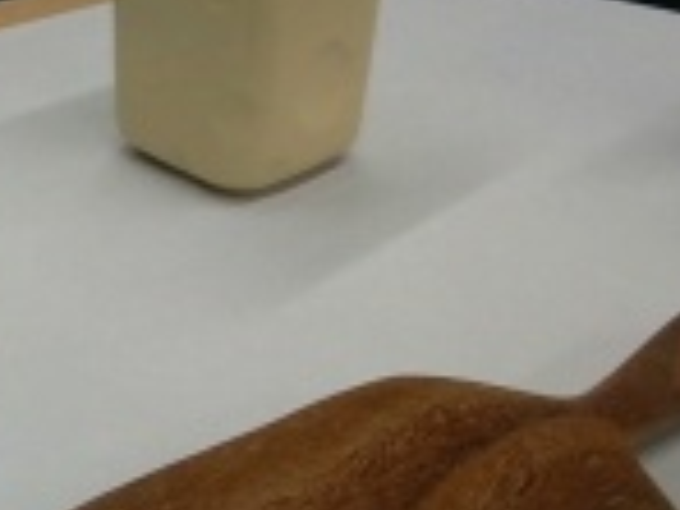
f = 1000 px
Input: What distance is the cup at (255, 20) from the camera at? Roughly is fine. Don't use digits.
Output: thirty-four centimetres
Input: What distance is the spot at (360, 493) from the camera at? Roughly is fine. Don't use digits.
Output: eighteen centimetres
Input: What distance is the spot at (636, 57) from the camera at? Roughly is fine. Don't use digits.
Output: fifty-eight centimetres
